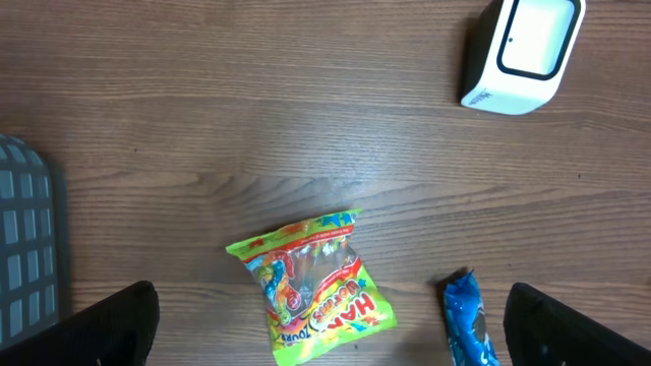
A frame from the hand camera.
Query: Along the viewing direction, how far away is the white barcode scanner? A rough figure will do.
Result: 0.34 metres
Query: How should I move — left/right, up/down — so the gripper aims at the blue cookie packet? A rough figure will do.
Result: Right: 0.16 metres and down: 0.25 metres
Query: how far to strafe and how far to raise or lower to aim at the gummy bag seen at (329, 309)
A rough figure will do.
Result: Right: 0.00 metres and down: 0.20 metres
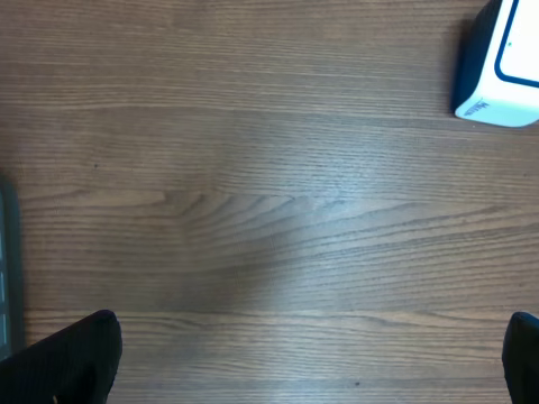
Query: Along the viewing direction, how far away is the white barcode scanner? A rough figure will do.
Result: 0.34 metres
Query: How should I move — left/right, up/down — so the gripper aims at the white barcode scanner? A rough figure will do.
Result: Right: 0.20 metres and up: 0.06 metres
